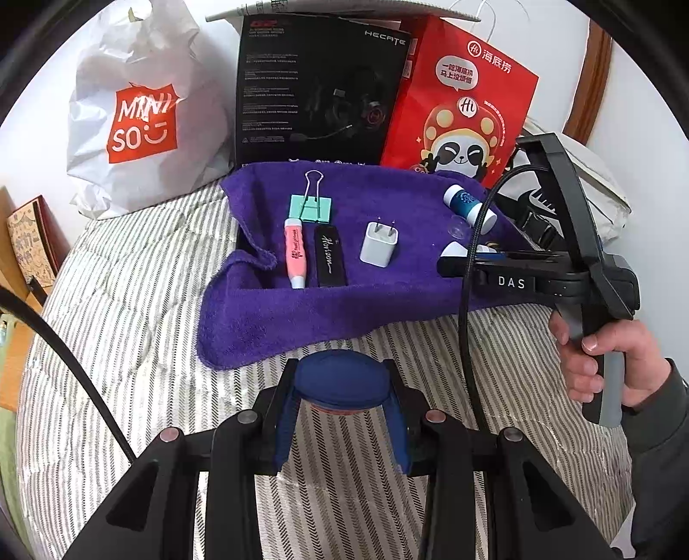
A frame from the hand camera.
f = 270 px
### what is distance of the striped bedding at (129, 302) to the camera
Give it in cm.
Around 17.6 centimetres.

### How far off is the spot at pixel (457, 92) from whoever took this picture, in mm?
Around 258 millimetres.

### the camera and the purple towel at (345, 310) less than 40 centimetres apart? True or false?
True.

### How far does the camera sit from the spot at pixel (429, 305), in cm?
Around 19.3 centimetres.

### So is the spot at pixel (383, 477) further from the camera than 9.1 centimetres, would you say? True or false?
True.

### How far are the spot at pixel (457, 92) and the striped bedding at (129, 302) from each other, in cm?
Around 45.8 centimetres.

